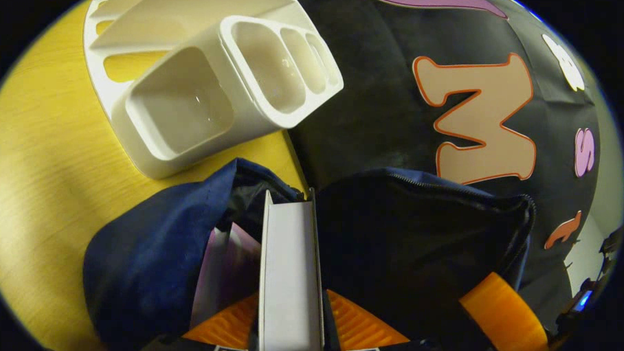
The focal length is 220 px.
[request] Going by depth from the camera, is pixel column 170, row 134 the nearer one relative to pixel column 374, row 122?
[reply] yes
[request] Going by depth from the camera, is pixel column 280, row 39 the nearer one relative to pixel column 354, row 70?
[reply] yes
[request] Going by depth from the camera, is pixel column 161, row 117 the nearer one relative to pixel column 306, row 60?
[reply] yes
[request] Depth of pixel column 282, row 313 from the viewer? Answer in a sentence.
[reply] The photo places pixel column 282, row 313 at a depth of 0.089 metres.
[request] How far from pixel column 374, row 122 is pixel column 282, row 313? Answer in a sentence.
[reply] Taking depth into account, pixel column 282, row 313 and pixel column 374, row 122 are 0.417 metres apart.
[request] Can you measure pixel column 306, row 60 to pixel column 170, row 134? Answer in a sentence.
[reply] Measured point to point, pixel column 306, row 60 and pixel column 170, row 134 are 0.163 metres apart.
